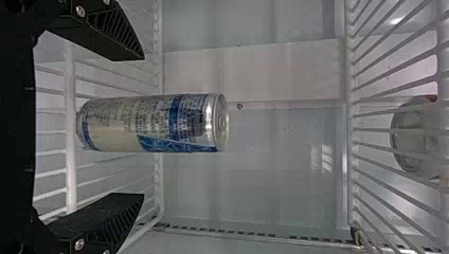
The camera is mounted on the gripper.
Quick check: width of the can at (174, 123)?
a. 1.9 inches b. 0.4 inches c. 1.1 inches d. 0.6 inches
a
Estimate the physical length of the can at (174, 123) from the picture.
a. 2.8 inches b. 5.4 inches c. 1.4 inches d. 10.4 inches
b
